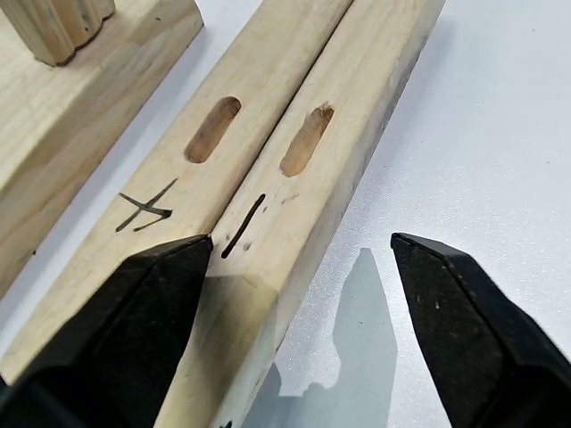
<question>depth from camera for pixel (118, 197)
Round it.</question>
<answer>0.10 meters</answer>
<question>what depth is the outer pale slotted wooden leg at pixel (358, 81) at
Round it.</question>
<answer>0.11 meters</answer>
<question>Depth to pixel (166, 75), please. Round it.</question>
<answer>0.15 meters</answer>
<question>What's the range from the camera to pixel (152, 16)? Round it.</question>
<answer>0.14 meters</answer>
